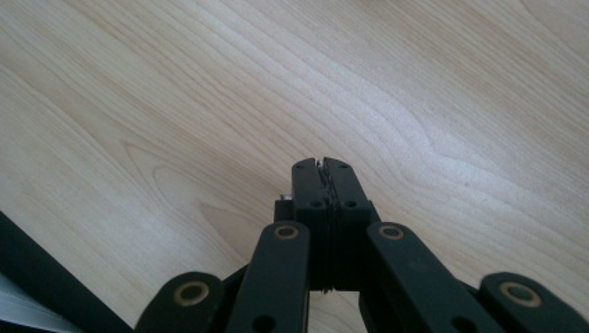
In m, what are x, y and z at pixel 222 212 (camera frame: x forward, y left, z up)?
(0.206, 0.048, -0.032)

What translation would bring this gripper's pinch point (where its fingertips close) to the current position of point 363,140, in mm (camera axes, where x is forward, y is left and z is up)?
(84, -36, 23)

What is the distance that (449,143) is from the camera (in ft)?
0.62

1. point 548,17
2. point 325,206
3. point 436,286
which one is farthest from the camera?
point 548,17

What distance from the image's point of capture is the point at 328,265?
0.277 ft

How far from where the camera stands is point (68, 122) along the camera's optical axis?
0.723ft

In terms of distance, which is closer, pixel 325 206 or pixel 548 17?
pixel 325 206

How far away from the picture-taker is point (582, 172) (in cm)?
18.2

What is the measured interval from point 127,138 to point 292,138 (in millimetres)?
119

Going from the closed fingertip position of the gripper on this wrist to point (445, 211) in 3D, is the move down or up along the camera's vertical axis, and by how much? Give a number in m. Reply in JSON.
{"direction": "down", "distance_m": 0.022}

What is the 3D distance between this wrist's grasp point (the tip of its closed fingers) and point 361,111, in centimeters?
10.1

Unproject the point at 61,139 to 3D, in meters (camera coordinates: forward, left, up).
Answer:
(0.221, 0.171, 0.020)

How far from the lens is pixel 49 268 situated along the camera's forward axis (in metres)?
0.22

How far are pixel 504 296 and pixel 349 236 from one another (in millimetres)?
37

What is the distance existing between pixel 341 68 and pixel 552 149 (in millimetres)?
139

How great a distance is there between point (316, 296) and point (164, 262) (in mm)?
107

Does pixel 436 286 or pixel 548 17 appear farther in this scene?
pixel 548 17

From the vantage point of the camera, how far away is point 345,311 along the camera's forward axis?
19.6 cm

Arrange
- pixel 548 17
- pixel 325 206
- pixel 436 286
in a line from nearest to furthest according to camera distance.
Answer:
pixel 436 286
pixel 325 206
pixel 548 17

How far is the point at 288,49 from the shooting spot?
0.666 ft

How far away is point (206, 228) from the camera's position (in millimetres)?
207

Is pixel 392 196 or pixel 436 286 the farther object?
pixel 392 196

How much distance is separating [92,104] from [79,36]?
0.170 feet

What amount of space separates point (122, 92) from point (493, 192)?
0.26m

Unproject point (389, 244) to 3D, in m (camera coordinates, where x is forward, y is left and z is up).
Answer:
(0.068, -0.022, -0.018)

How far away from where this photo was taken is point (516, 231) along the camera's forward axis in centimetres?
18.5

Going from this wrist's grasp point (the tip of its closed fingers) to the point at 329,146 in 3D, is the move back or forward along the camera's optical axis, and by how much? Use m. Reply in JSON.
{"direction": "forward", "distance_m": 0.086}
